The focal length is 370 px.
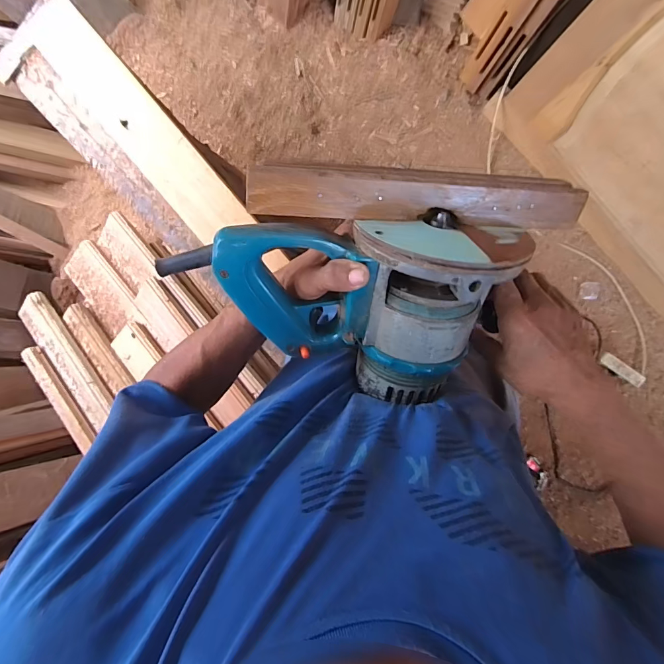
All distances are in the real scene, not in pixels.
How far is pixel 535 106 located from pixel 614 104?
0.186 meters

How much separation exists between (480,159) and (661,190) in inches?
18.49

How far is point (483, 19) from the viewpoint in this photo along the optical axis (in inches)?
43.66

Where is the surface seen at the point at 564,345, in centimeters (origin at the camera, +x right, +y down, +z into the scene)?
(21.7, 1.3, 34.4)

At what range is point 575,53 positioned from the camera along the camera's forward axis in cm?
85.1

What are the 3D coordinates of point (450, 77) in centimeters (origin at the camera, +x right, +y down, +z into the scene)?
(37.4, -80.8, 116.9)

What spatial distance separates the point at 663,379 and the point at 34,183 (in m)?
2.009

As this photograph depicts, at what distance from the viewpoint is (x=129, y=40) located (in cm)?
114.6

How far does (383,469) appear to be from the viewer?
28.0 centimetres

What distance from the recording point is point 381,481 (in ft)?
0.878

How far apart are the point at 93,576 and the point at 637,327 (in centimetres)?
145.4

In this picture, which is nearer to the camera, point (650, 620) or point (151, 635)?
point (151, 635)

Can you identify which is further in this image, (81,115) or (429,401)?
(81,115)

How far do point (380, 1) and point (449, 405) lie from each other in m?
1.250

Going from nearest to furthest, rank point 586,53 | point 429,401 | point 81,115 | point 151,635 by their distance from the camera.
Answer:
1. point 151,635
2. point 429,401
3. point 81,115
4. point 586,53

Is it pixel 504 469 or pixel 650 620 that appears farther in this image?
pixel 504 469

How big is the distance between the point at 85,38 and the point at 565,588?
3.256 feet

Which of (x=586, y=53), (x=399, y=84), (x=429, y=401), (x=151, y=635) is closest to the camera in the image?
(x=151, y=635)

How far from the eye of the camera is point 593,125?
3.083 ft

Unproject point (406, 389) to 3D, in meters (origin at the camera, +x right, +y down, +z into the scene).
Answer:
(0.076, 0.059, 0.377)

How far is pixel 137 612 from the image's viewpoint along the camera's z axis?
0.604 feet

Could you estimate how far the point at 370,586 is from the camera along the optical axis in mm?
193

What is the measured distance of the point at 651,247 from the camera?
1057 mm
